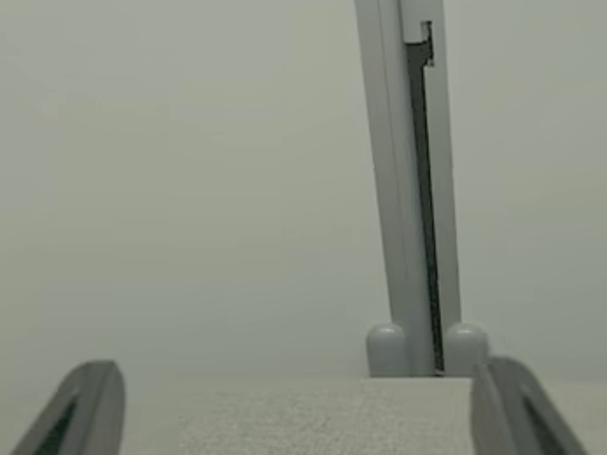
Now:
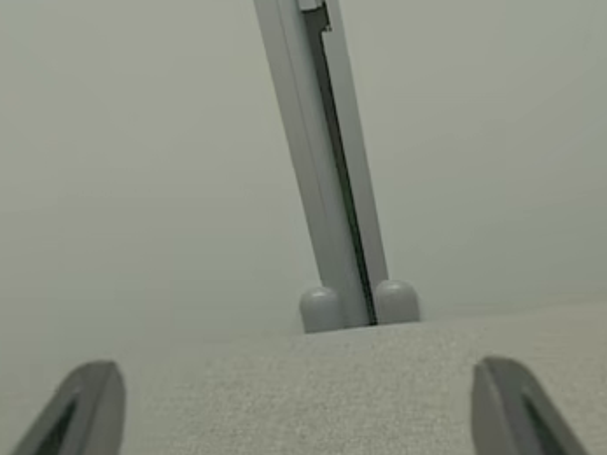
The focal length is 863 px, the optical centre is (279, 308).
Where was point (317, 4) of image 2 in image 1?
[423, 37]
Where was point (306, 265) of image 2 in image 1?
[378, 300]
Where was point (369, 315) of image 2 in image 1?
[436, 356]
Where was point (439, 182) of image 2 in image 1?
[526, 230]
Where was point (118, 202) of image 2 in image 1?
[194, 215]
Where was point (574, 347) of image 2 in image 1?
out of view
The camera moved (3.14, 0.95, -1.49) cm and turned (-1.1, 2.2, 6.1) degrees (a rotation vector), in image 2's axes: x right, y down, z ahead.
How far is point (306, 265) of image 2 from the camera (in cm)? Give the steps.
Same point in image 1: (378, 300)
Lens distortion: small
Without the rotation = (378, 300) rotated by (1.1, -2.2, -6.1) degrees = (342, 275)
Parallax in x = 342 - 306 = 36 px
Pixels from centre = 342 - 279 = 63 px
Depth = (focal length * move right - pixels from centre * move ahead) / parallax = (863 * 3.14 - 63 * (-1.49)) / 36 = (2709.82 - (-93.87)) / 36 = 2803.69 / 36 = 77.9 cm
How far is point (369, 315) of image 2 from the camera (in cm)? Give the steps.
Same point in image 1: (436, 356)
Lens distortion: small
Without the rotation = (436, 356) rotated by (1.1, -2.2, -6.1) degrees = (405, 324)
Parallax in x = 405 - 369 = 36 px
Pixels from centre = 405 - 279 = 126 px
Depth = (focal length * move right - pixels from centre * move ahead) / parallax = (863 * 3.14 - 126 * (-1.49)) / 36 = (2709.82 - (-187.74)) / 36 = 2897.56 / 36 = 80.5 cm
